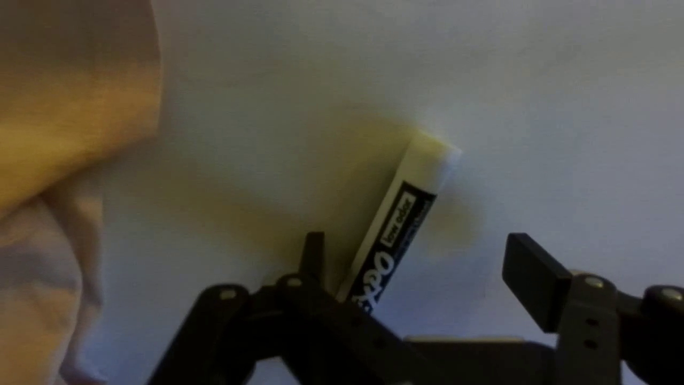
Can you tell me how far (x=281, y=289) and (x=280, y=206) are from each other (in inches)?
1.91

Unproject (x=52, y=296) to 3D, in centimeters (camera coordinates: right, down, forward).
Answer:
(-11.5, 4.0, 15.6)

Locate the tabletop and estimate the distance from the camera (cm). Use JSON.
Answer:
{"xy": [561, 133], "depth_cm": 15.9}

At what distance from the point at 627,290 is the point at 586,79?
10.6 cm

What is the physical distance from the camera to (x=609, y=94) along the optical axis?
15.5 cm

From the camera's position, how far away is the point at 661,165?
16.9 cm

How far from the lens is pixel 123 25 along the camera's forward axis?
0.413ft

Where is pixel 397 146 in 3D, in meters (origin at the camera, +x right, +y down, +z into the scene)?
(0.022, -0.019, 0.154)

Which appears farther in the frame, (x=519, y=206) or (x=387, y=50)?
(x=519, y=206)

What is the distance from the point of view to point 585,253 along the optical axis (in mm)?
181

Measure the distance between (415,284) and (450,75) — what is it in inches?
3.60

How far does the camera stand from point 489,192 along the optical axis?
165 mm

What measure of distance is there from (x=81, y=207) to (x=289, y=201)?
0.253 ft

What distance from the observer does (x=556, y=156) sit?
162 mm

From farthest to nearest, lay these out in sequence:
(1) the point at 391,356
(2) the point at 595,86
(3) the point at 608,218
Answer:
(3) the point at 608,218 > (2) the point at 595,86 > (1) the point at 391,356

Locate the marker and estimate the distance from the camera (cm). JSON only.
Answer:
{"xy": [396, 227], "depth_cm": 15.1}

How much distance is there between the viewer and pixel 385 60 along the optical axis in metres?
0.142

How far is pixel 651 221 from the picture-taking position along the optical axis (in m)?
0.179

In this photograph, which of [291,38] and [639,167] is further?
[639,167]
